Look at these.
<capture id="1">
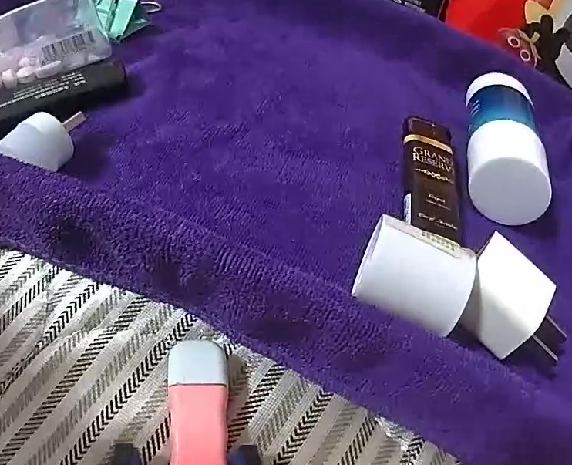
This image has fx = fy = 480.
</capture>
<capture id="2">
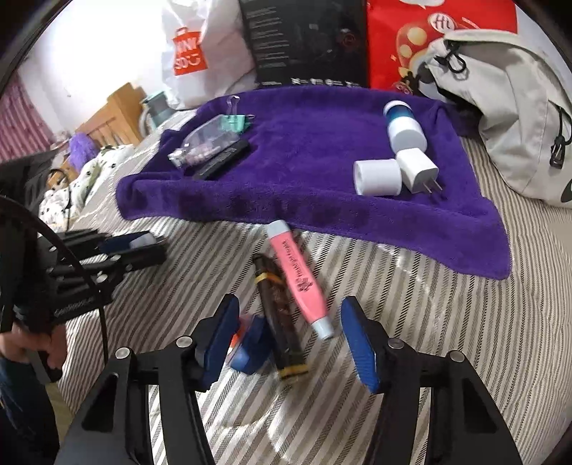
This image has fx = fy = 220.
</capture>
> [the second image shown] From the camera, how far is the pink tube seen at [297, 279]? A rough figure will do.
13 cm.
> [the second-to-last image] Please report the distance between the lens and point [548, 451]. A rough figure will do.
10 cm.
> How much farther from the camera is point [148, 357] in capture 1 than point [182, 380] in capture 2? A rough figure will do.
8 cm.
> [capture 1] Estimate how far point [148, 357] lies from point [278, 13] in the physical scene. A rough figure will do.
21 cm.
